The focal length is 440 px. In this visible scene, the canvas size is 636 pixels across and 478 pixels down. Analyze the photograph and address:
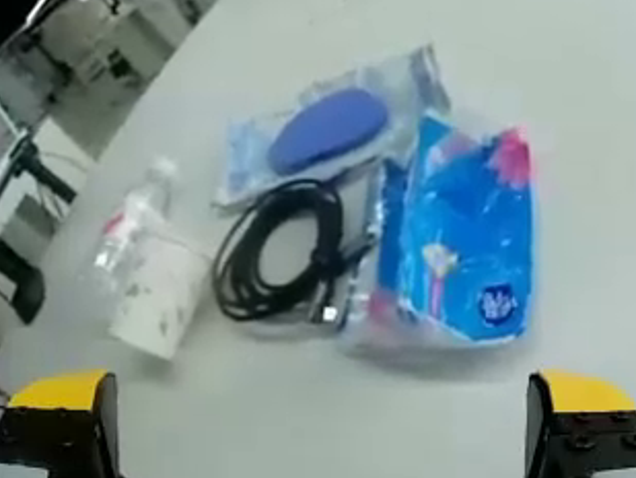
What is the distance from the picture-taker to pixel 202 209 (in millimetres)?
414

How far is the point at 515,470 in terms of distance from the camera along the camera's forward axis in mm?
154

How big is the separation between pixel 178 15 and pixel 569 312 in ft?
13.01

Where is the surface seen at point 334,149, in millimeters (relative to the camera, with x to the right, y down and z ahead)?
(13, -70, 334)

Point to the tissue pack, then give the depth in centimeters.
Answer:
(464, 244), 22.6 centimeters

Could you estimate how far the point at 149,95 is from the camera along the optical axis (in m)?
0.82

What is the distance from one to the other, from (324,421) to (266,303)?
8.8cm

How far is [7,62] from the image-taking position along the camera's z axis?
13.201 feet

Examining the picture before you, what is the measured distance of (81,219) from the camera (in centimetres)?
61.4

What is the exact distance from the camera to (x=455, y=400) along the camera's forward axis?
0.19 m

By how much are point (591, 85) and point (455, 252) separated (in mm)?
153

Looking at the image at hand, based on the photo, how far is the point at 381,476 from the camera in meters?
0.18

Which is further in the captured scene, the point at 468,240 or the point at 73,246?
the point at 73,246

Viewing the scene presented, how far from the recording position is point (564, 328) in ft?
0.58

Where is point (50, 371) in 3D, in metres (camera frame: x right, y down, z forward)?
(-0.297, 0.159, 0.408)

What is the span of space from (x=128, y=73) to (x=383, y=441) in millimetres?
4974

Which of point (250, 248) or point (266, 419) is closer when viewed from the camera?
point (266, 419)

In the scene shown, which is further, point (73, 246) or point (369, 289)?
point (73, 246)
